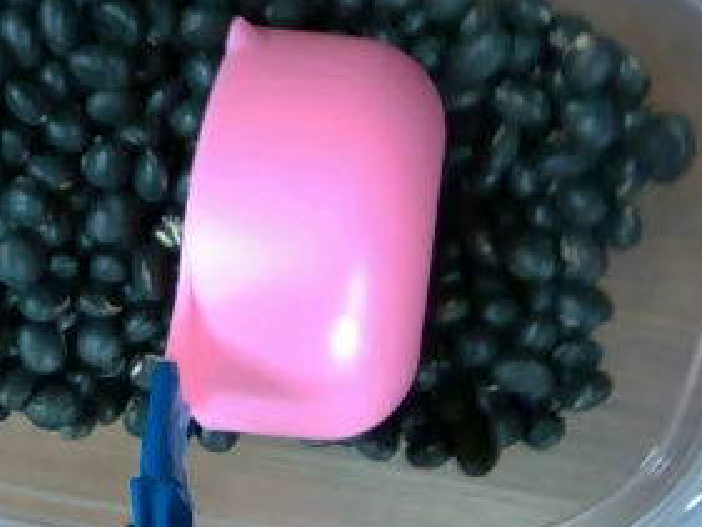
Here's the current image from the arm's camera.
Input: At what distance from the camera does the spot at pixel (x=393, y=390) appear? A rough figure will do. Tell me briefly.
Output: The depth of the spot at pixel (x=393, y=390) is 14 cm.
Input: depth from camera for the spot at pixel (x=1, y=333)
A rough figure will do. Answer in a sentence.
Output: The estimated depth of the spot at pixel (x=1, y=333) from the camera is 14 cm.
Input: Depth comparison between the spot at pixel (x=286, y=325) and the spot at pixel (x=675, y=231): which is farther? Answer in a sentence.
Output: Given the spot at pixel (x=286, y=325) and the spot at pixel (x=675, y=231), the farther one from the lens is the spot at pixel (x=675, y=231).
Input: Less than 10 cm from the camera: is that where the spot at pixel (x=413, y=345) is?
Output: No
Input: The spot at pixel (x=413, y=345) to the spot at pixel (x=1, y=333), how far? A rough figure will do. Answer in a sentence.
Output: The vector from the spot at pixel (x=413, y=345) to the spot at pixel (x=1, y=333) has a length of 7 cm.
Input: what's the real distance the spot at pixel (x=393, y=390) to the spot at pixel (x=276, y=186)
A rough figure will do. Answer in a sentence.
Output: A straight line from the spot at pixel (x=393, y=390) to the spot at pixel (x=276, y=186) would be 4 cm long.
